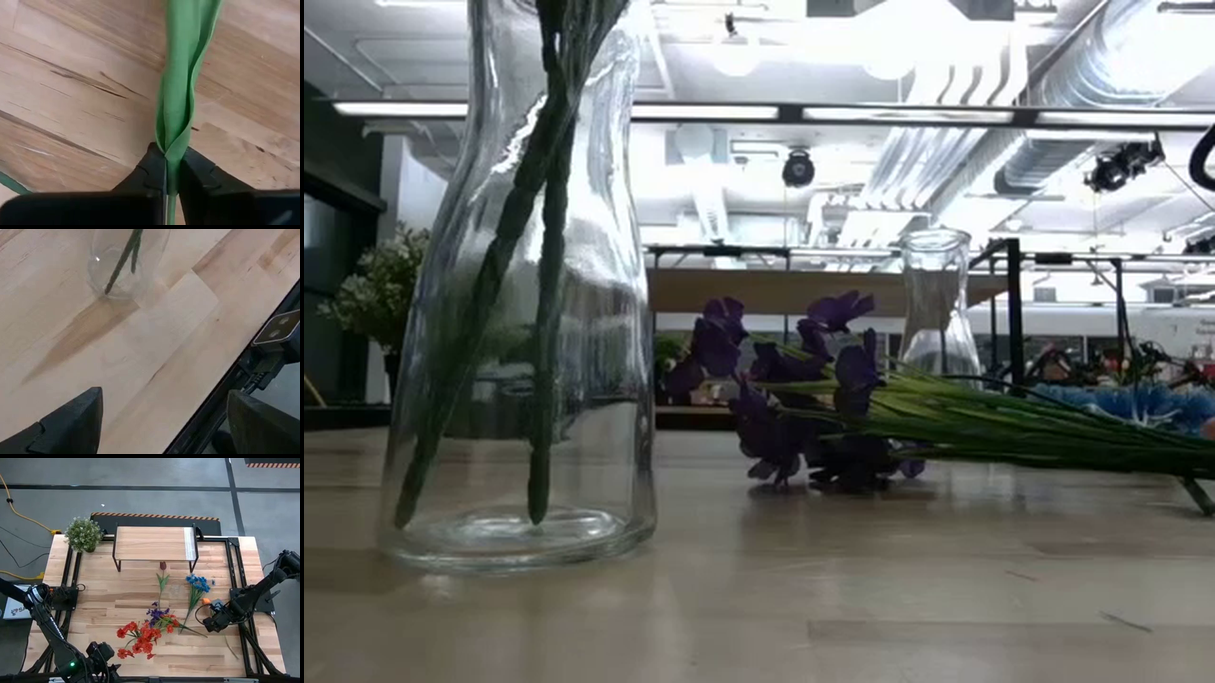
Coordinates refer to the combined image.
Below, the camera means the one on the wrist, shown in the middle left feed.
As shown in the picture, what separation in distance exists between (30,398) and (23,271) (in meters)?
0.10

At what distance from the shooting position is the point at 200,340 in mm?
268

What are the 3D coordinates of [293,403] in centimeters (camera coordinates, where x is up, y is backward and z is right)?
(-30.1, -133.7, 69.6)

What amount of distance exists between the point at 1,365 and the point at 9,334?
0.03m

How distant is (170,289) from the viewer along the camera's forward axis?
0.882 ft

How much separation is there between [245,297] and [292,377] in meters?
1.25

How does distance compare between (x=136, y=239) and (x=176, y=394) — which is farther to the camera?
(x=176, y=394)

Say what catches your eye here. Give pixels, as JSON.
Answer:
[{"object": "vase", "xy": [120, 250]}]

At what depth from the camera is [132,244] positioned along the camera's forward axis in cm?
19.5

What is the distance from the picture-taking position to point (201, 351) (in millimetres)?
266

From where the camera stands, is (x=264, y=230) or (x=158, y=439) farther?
(x=264, y=230)

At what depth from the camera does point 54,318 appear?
22.8 centimetres

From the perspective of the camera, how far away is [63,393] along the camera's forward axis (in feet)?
0.71

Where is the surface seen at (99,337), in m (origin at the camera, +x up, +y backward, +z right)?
(0.003, -0.237, -0.044)

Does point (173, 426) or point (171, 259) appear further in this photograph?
point (171, 259)

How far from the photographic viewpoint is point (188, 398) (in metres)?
0.25

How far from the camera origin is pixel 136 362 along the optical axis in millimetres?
243

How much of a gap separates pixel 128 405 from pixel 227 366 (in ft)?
0.35
